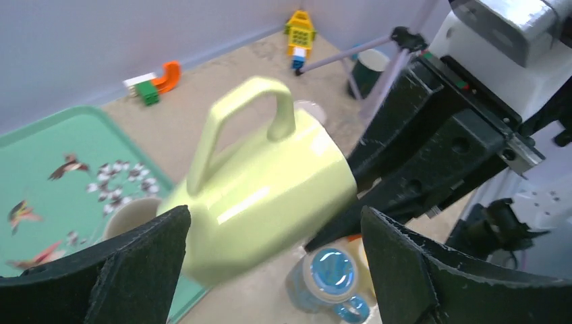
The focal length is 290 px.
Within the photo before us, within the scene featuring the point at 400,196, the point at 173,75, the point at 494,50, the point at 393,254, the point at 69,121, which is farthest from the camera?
the point at 173,75

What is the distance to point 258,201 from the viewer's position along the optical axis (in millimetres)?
151

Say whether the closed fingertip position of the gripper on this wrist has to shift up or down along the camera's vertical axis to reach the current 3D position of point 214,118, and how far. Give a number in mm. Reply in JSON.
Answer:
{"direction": "up", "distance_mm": 46}

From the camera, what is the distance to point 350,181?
16.6 cm

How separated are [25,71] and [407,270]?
2.175 ft

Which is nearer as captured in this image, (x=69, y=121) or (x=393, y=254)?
(x=393, y=254)

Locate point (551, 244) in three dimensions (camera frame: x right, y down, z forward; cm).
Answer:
(60.2, 18.3, 66.2)

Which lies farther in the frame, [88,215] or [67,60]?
[67,60]

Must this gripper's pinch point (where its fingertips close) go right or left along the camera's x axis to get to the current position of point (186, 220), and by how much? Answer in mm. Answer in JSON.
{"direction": "left", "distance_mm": 43}

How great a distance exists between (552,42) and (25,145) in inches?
27.84

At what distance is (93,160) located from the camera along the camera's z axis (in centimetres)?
52.9

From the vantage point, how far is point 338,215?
0.172 metres

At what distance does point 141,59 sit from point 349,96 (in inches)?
20.24

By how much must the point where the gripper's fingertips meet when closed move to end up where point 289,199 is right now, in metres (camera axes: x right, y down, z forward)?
(0.007, -0.006, 0.006)

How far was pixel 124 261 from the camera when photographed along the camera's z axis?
0.284 ft

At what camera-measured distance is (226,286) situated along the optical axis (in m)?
0.469

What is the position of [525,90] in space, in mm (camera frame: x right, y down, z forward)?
(104, -33, 127)

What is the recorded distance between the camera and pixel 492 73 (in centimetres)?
13.4

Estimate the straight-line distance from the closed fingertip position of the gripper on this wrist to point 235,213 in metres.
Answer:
0.020

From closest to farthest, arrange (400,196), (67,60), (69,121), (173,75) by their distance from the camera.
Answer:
(400,196) < (67,60) < (69,121) < (173,75)

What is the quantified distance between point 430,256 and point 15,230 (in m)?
0.589

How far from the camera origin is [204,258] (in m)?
0.151

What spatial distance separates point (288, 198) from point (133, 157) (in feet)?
1.631

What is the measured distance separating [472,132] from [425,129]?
33mm

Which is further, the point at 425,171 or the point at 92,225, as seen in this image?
the point at 92,225

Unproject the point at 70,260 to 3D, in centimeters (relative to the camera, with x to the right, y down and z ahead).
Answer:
(-6.2, 2.7, 8.1)

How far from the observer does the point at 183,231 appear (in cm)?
13.7
